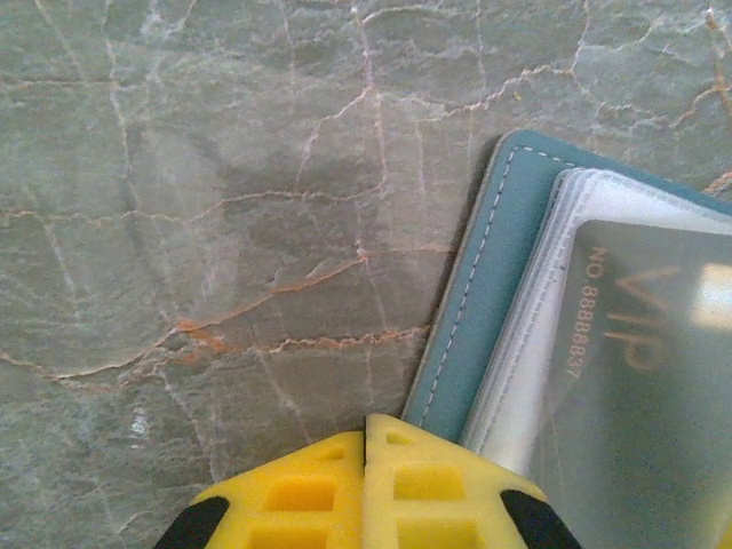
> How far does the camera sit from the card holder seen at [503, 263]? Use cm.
9.0 cm
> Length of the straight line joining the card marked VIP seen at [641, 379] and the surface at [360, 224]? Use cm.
6.3 cm
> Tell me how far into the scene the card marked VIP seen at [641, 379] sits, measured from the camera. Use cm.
8.7 cm
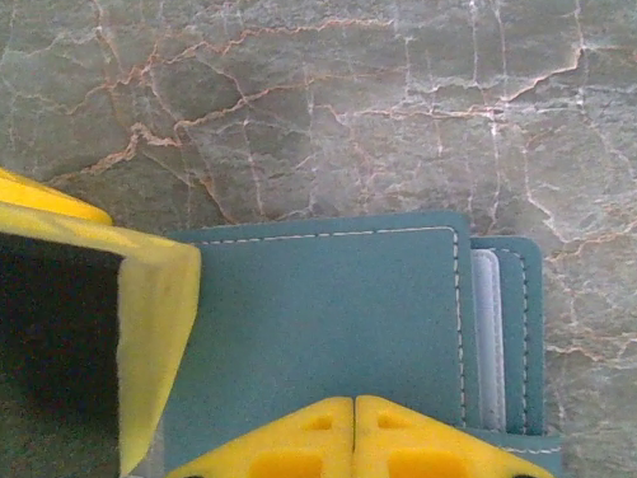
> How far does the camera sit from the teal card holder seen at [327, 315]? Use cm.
10.2 cm
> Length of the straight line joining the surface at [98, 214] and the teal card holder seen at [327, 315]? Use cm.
6.4 cm
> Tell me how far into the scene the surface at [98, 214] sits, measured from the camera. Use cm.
12.6 cm
